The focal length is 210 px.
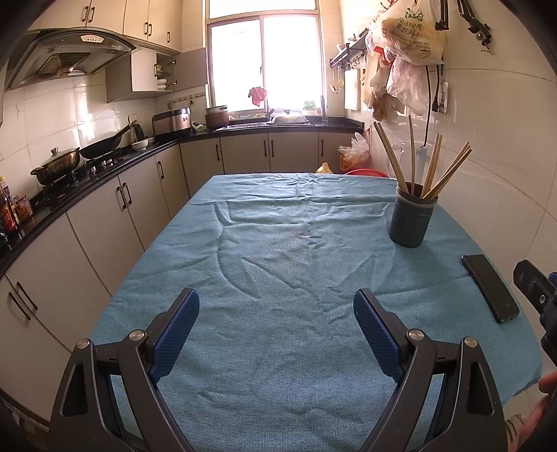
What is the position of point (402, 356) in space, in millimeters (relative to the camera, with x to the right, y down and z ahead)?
(45, 44, 57)

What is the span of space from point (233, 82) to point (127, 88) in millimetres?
1073

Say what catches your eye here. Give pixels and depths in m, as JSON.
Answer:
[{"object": "wrinkled blue cloth", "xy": [279, 278], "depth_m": 0.299}]

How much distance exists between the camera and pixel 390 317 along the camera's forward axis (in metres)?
0.08

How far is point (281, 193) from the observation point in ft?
1.80

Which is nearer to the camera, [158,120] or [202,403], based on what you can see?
[202,403]

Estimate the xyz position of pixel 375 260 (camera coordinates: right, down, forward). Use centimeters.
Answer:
(15.9, 4.7, 32.0)

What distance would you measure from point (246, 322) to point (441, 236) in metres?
0.42

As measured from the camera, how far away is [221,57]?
158.3cm

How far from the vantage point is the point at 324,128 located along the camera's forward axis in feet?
4.60

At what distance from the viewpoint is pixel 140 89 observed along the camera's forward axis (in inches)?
44.68

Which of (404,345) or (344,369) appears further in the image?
(344,369)

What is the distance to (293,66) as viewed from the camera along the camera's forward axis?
1620mm

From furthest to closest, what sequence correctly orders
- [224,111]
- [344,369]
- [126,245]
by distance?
[224,111]
[126,245]
[344,369]

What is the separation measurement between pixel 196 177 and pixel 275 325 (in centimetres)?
166.8

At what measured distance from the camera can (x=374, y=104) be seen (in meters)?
0.94

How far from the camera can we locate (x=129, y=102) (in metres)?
1.34

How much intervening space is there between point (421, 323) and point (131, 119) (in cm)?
228.8
